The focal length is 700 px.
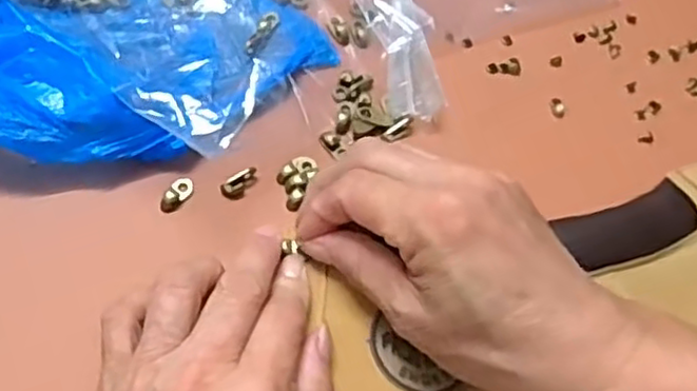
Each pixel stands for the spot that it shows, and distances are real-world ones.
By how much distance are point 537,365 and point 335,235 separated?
0.084 m

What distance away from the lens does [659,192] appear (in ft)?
1.180

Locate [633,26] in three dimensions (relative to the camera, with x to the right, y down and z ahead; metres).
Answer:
(0.148, -0.092, 0.417)

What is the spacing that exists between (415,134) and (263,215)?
3.52 inches

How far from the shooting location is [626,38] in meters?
0.411

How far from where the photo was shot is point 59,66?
285 millimetres

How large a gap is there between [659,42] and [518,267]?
0.220 meters

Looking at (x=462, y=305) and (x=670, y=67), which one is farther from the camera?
(x=670, y=67)

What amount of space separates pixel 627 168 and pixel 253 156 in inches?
6.98

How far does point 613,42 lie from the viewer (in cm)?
40.8

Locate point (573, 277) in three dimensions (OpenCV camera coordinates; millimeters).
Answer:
(73, 27, 264)

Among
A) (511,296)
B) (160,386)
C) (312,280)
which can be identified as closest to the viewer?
(160,386)

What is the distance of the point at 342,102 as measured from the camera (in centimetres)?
35.4

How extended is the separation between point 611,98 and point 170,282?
0.255 metres

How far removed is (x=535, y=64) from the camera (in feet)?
1.289

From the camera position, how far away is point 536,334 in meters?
0.251

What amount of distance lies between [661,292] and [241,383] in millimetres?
191

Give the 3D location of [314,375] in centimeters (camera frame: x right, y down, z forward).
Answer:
(-1.4, 6.6, 26.6)

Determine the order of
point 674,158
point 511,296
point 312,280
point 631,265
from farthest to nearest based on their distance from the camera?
point 674,158 → point 631,265 → point 312,280 → point 511,296

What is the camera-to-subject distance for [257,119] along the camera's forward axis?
0.330 m

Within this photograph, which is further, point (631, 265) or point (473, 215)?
point (631, 265)

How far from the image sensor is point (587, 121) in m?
0.382
